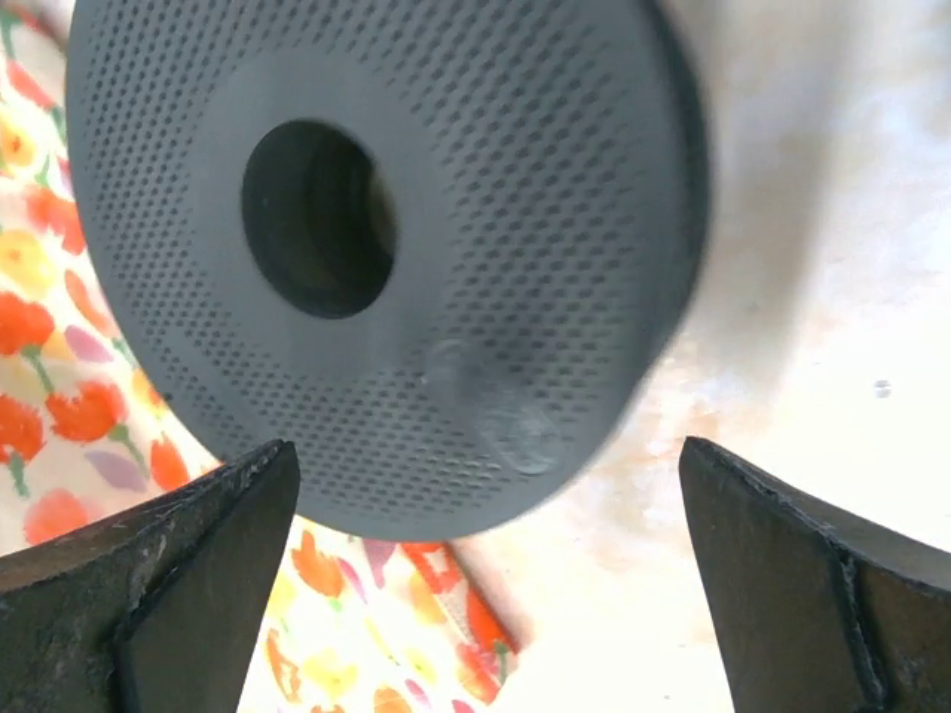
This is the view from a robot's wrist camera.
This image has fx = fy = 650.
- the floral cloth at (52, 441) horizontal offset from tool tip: Left by 22 cm
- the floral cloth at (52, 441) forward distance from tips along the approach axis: 9 cm
